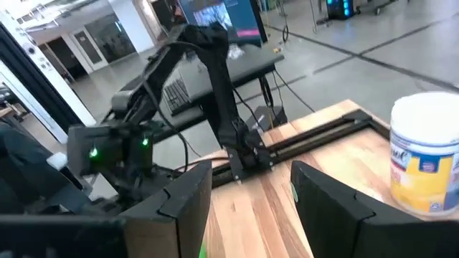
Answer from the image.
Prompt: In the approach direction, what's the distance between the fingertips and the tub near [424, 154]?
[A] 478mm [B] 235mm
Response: B

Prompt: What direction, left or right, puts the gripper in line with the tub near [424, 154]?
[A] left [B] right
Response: B

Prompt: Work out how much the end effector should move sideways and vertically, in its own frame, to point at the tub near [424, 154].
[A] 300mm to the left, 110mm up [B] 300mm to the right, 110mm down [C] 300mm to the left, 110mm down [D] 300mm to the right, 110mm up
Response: B

